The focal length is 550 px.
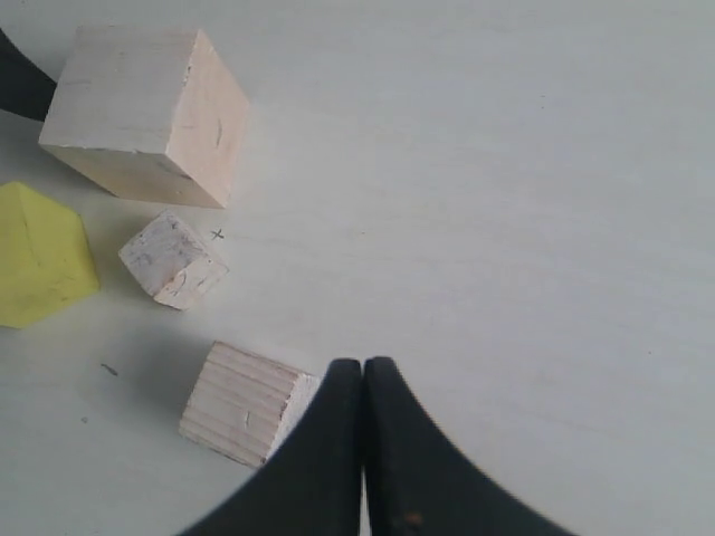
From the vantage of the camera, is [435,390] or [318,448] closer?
[318,448]

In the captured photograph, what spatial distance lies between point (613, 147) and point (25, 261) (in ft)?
1.137

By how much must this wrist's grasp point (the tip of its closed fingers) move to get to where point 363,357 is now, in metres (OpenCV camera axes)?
(0.003, 0.031, 0.201)

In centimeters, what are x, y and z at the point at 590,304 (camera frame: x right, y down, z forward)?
(13.0, 3.2, 30.8)

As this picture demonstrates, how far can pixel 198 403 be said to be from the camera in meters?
0.281

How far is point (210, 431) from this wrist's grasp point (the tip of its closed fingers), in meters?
0.181

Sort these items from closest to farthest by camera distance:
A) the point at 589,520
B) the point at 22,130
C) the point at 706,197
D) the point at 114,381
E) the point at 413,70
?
the point at 589,520 < the point at 706,197 < the point at 114,381 < the point at 413,70 < the point at 22,130

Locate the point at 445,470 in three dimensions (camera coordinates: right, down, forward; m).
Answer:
(0.012, 0.030, 0.075)

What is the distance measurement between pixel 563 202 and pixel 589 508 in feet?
0.541

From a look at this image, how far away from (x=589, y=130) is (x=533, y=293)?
0.108 metres

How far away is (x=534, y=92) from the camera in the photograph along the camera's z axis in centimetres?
35.1

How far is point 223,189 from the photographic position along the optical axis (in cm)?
36.0

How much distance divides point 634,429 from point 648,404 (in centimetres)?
1.5

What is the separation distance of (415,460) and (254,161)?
0.316 metres

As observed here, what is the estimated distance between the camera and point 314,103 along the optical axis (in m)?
0.376

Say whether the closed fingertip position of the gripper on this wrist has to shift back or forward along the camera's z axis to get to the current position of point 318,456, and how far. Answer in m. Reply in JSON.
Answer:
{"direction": "back", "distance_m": 0.041}

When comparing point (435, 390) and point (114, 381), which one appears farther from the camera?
point (114, 381)

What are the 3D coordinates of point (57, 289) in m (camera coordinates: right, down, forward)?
(-0.183, 0.027, 0.340)

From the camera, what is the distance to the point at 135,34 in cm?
31.5

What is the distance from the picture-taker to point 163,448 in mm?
327

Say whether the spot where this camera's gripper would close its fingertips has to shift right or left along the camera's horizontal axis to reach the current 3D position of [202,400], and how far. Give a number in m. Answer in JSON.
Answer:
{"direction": "left", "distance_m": 0.079}

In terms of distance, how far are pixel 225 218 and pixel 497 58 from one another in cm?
20.7

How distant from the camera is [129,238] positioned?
1.220ft

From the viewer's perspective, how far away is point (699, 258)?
30.5 centimetres

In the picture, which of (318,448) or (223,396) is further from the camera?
(223,396)

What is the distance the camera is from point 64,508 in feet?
1.074

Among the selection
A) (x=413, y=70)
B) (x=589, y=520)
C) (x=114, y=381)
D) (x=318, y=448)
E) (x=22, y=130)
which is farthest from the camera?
(x=22, y=130)
